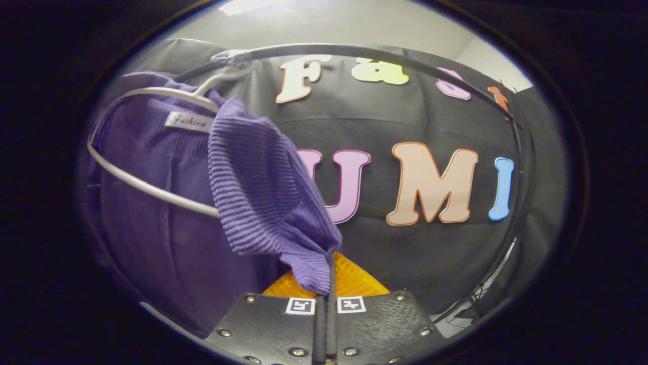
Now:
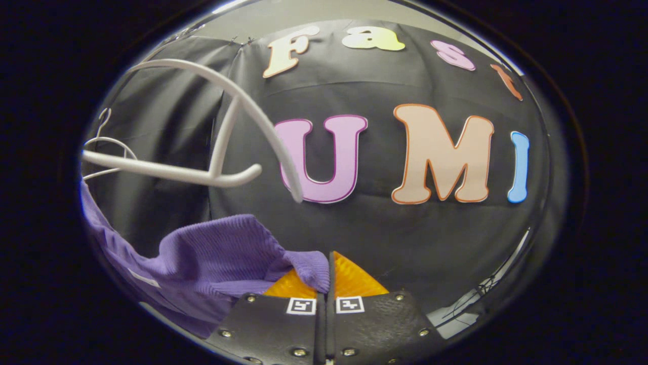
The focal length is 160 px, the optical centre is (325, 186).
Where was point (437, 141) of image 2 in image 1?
[426, 174]
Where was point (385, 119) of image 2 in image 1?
[385, 154]
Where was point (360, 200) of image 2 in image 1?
[361, 222]
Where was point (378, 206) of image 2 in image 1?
[376, 227]
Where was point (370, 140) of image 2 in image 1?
[371, 172]
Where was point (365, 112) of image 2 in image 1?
[369, 148]
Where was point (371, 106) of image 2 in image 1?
[374, 142]
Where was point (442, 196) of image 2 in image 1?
[428, 219]
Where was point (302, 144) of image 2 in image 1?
[313, 173]
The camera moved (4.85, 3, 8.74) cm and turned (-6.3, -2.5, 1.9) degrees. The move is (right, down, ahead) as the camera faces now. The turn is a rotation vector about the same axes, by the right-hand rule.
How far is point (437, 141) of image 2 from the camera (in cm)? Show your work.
In image 1: (426, 174)
Lens distortion: too large to triangulate
Estimated depth ≈ 33.1 cm
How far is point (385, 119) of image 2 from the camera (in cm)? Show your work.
In image 1: (385, 154)
Lens distortion: too large to triangulate
Estimated depth ≈ 37.9 cm
